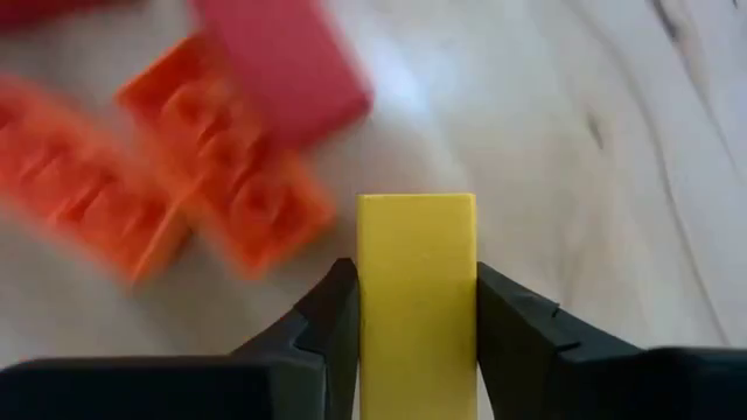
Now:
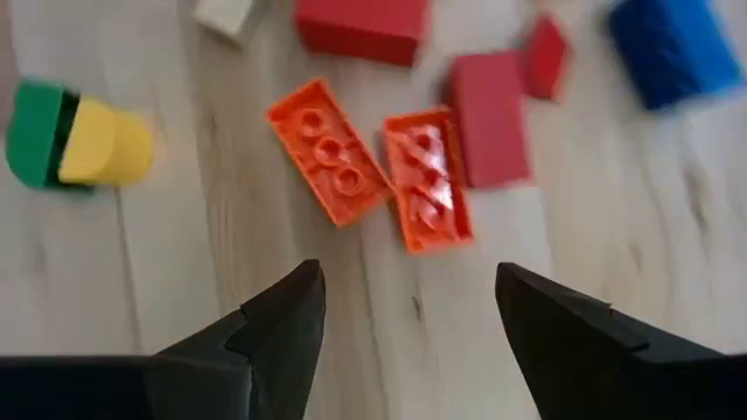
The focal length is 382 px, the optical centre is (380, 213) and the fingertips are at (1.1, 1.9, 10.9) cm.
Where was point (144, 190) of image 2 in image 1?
out of view
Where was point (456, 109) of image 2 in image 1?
[219, 41]
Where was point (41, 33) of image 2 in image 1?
out of view
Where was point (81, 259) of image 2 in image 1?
out of view
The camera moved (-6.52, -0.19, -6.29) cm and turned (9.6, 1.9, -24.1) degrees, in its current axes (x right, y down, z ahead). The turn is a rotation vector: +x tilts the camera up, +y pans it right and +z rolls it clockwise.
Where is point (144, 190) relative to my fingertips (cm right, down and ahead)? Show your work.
Match in image 1: out of view, so can't triangulate
Depth ≈ 19.9 cm
Right of the camera ≈ -12.5 cm
Down from the camera ≈ -1.2 cm
Offset = (right, down, depth) − fingertips = (-12.5, -1.2, 19.9) − (1.1, 1.9, 10.9) = (-13.6, -3.1, 9.0) cm
Would the fingertips close on that exact spot? no
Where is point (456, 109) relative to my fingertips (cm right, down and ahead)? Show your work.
Match in image 1: (219, 41)
Lens distortion: small
Corrected for the turn = (219, 41) rotated by (-9.6, -1.9, 24.1) degrees = (283, 61)
Disparity in x = 283 − 456 = -173 px
Pixels from centre = 283 − 380 = -97 px
Depth = (focal length × move right − pixels from centre × move ahead) ÷ disparity = (382 × (-6.52) − (-97) × (-6.29)) ÷ (-173) = (-2490.64 − 610.13) ÷ (-173) = -3100.77 ÷ (-173) = 17.9 cm
Right of the camera = (x − centre x) × depth ÷ focal length = (456 − 380) × 17.9 ÷ 382 = 3.6 cm
Down from the camera = (y − centre y) × depth ÷ focal length = (109 − 213) × 17.9 ÷ 382 = -4.9 cm
Offset = (right, down, depth) − fingertips = (3.6, -4.9, 17.9) − (1.1, 1.9, 10.9) = (2.5, -6.8, 7.0) cm
Would the fingertips close on that exact spot? no
